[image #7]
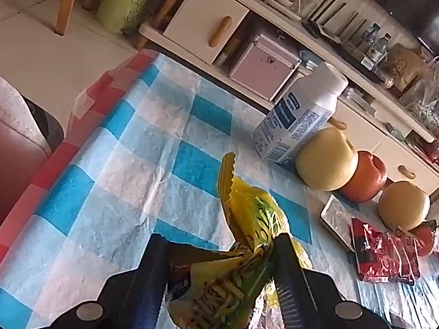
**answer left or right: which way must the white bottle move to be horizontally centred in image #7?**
Left.

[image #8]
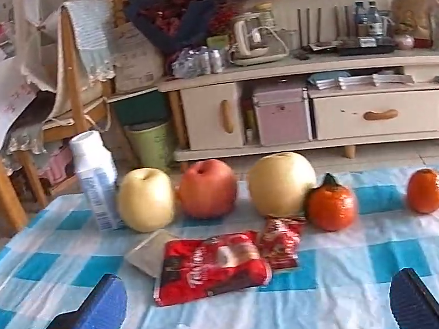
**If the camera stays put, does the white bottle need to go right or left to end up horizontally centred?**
Right.

